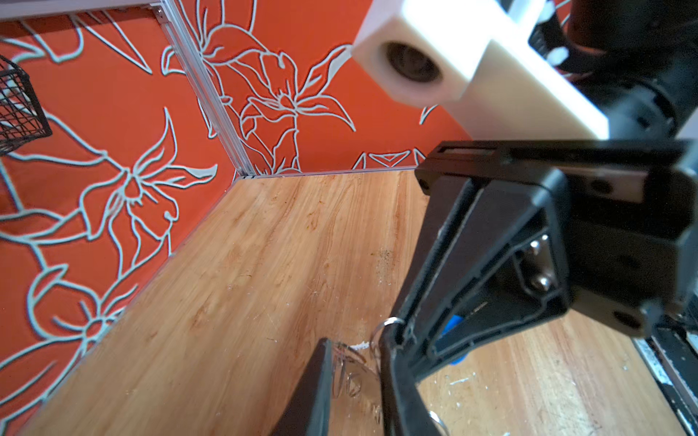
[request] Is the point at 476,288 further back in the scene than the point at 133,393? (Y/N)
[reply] N
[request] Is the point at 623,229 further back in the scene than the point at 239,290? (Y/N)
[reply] N
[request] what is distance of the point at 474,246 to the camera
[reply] 90 millimeters
